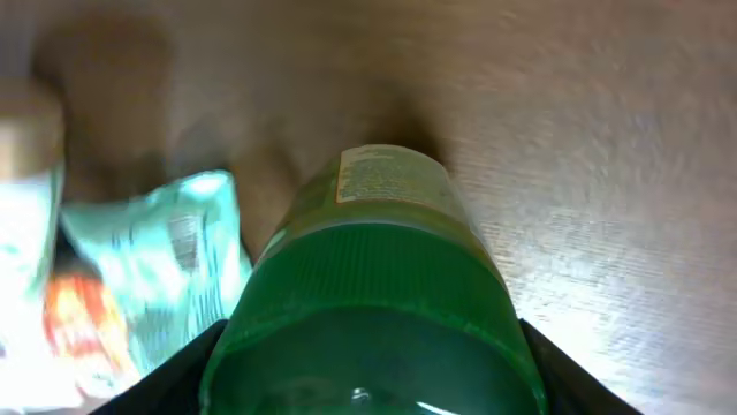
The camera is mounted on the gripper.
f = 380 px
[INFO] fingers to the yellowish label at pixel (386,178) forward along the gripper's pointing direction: 22 mm.
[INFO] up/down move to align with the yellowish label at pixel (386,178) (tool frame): Up 36 mm.
